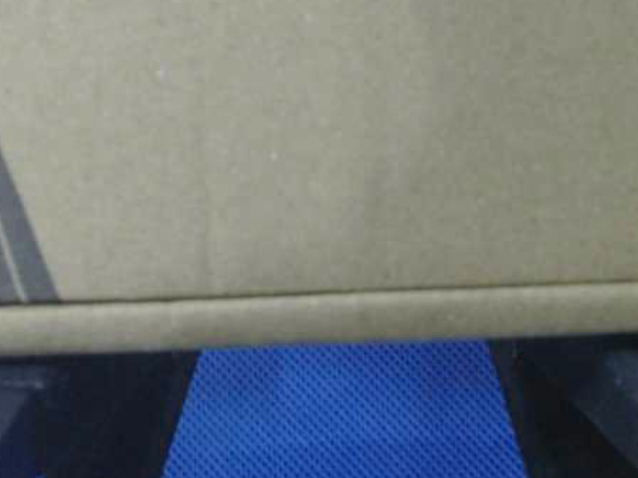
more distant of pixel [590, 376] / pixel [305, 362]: pixel [305, 362]
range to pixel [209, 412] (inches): 7.1
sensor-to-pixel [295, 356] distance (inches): 7.0
